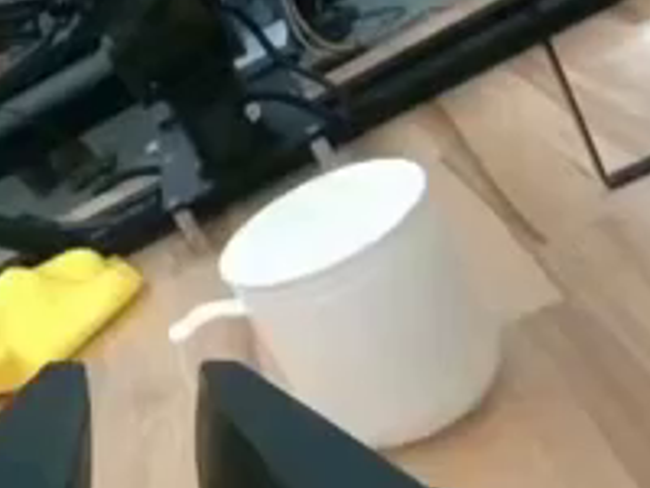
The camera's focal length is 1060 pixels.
Question: Find out if the spot at pixel x=521, y=248 is farther than 80 centimetres from the camera
Answer: no

Question: which one is more distant the spot at pixel x=76, y=333 or the spot at pixel x=362, y=310
Answer: the spot at pixel x=76, y=333

Question: Distance from the spot at pixel x=446, y=388 to the spot at pixel x=521, y=248? In centimeters, please.
Answer: around 12.4 centimetres

Question: Looking at this photo, what's the depth of the spot at pixel x=76, y=170? In centimeters, please.
Answer: around 109.2 centimetres

Question: Which one is closer up, the spot at pixel x=446, y=388 or the spot at pixel x=128, y=447?
Answer: the spot at pixel x=446, y=388

Question: how far is it the spot at pixel x=76, y=170 to the spot at pixel x=76, y=333
In centimeters, please.
Answer: around 46.3 centimetres

Question: the depth at the spot at pixel x=355, y=193? In centimeters, please.
Answer: around 43.4 centimetres

Question: Distance, the spot at pixel x=355, y=193 to the spot at pixel x=362, y=310? In centimeters, please.
Answer: around 5.4 centimetres

